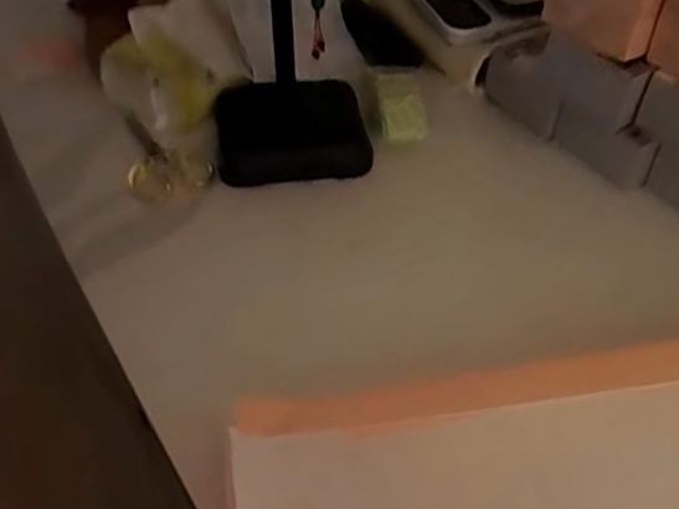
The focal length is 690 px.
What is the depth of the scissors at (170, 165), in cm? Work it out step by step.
Edge pixels: (127, 171), (216, 171)
Actual span parallel to the image plane ~ 7.5 cm
Apparent span = 216 - 127 = 89 px
Distance = focal length * actual span / apparent span = 690 * 7.5 / 89 = 58.1 cm
